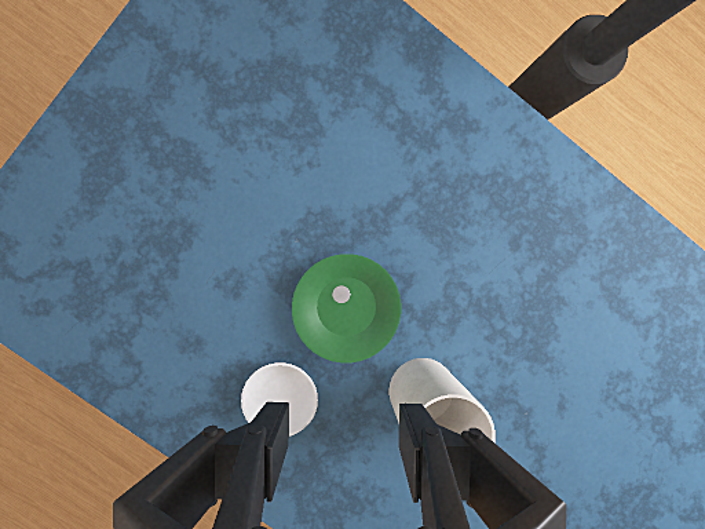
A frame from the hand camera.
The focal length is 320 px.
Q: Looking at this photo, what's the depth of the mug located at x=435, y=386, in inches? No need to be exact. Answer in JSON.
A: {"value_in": 14}
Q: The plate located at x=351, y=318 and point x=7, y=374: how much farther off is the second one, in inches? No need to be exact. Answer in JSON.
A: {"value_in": 26}
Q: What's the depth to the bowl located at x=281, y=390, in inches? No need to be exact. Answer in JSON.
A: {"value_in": 17}
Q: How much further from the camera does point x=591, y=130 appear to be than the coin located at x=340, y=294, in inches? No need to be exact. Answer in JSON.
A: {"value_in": 29}
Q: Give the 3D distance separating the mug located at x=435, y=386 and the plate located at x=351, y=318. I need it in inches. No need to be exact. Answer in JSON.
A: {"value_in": 5}
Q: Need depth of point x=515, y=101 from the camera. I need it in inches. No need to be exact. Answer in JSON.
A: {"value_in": 17}
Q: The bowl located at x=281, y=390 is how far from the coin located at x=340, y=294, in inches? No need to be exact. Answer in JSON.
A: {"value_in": 6}
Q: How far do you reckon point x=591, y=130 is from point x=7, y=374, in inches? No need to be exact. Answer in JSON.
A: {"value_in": 87}
